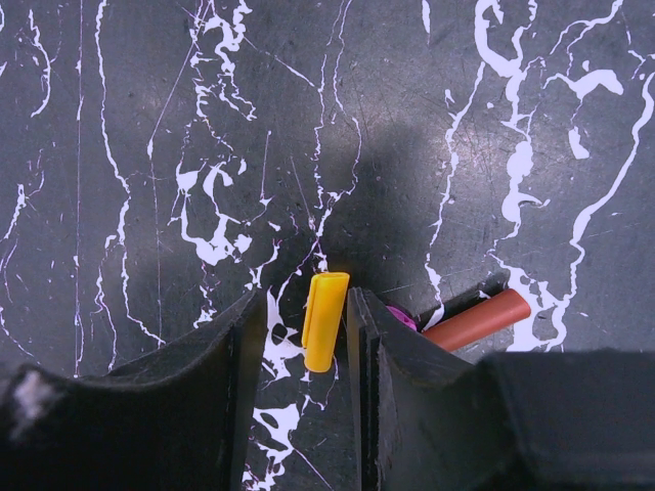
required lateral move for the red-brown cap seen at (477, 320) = right
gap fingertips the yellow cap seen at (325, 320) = 1.6 cm
